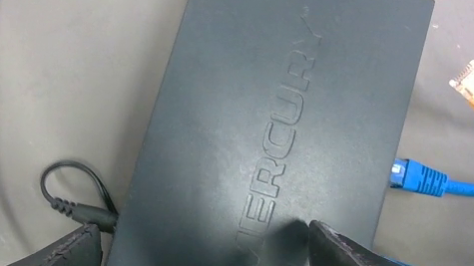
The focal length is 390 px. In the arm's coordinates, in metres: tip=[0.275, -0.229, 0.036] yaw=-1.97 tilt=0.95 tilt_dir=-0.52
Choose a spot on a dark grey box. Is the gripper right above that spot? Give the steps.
Dark grey box: at (273, 130)
Going straight down, the gripper lands at: (203, 232)
Offset right in the picture: about 0.027 m
Offset up in the picture: about 0.040 m
Picture right, in the arm's axes = (cos(yaw), sin(yaw)) = (cos(-1.97), sin(-1.97)) = (-0.389, -0.921)
Picture up, in the arm's axes = (-sin(yaw), cos(yaw)) = (0.921, -0.389)
Move = offset right * picture right + offset up * picture up = 0.027 * (-0.389, -0.921) + 0.040 * (0.921, -0.389) = (0.026, -0.040) m
Goal = tip + move = (0.275, -0.229) + (0.026, -0.040) = (0.301, -0.269) m
Length of the move = sqrt(0.026^2 + (-0.040)^2) = 0.048 m
Lined up (within 0.02 m)? 0.048 >= 0.02, so no
